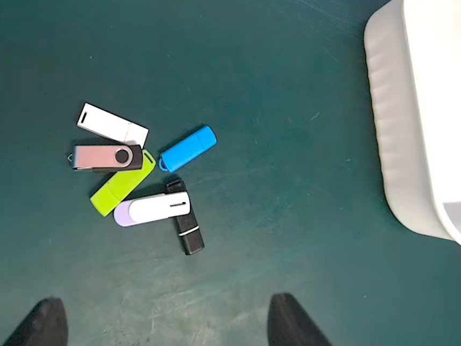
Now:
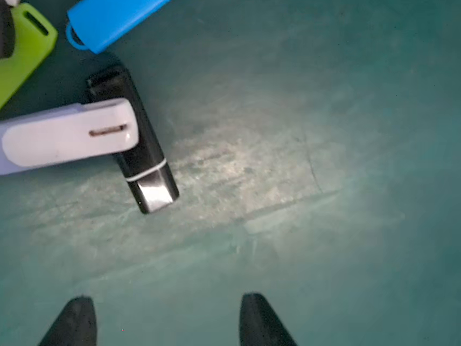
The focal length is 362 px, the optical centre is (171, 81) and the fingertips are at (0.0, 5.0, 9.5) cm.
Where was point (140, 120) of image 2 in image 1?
[190, 202]
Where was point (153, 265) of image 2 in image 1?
[190, 293]
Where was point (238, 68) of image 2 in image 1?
[228, 187]
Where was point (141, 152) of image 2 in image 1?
[189, 219]
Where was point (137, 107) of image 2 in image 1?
[188, 196]
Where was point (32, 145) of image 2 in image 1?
[142, 211]
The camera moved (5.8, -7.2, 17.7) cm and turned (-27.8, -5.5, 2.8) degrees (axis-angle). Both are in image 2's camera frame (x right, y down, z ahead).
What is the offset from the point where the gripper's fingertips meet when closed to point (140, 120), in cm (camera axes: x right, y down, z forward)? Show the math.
In image 1: (190, 202)
Lens distortion: small, but non-square pixels can throw off triangulation
Depth ≈ 13.9 cm
Right of the camera = (x - centre x) × depth / focal length = (140 - 171) × 13.9 / 362 = -1.2 cm
Down from the camera = (y - centre y) × depth / focal length = (120 - 81) × 13.9 / 362 = 1.5 cm
From the fingertips = (right, down, depth) - fingertips = (-1.2, 1.5, 13.9) - (0.0, 5.0, 9.5) = (-1.2, -3.5, 4.4) cm
Would closing now pinch that exact spot? no
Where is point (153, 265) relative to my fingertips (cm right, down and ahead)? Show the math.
In image 1: (190, 293)
Lens distortion: small
Corrected for the turn = (190, 293) rotated by (27.8, 5.5, -2.8) degrees = (226, 96)
Disparity in y = 96 - 265 = -169 px
Pixels from centre = 96 - 81 = 15 px
Depth = (focal length × move down - pixels from centre × move ahead) / disparity = (362 × (-7.2) - 15 × 17.7) / (-169) = (-2606.4 - 265.5) / (-169) = -2871.9 / (-169) = 17.0 cm
Right of the camera ≈ -0.8 cm
Down from the camera ≈ 8.1 cm
From the fingertips = (right, down, depth) - fingertips = (-0.8, 8.1, 17.0) - (0.0, 5.0, 9.5) = (-0.8, 3.1, 7.5) cm
Would closing now pinch that exact spot? no
